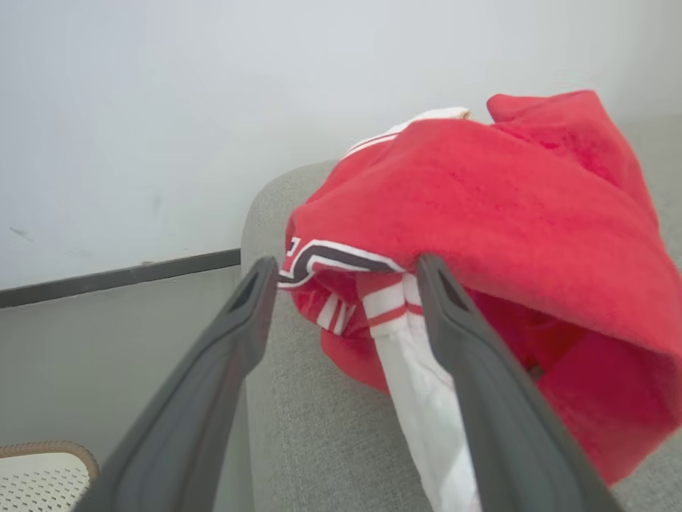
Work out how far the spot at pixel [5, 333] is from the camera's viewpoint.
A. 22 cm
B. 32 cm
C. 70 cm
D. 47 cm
C. 70 cm
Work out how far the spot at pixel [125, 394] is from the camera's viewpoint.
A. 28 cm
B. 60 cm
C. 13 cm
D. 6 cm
B. 60 cm
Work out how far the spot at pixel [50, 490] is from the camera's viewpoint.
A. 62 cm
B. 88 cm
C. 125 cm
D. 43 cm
D. 43 cm
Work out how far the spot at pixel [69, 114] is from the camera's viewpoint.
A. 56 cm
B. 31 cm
A. 56 cm
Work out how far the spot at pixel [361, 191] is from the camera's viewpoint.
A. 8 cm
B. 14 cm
B. 14 cm
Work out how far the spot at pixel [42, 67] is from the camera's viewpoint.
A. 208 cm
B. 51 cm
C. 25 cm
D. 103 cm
B. 51 cm
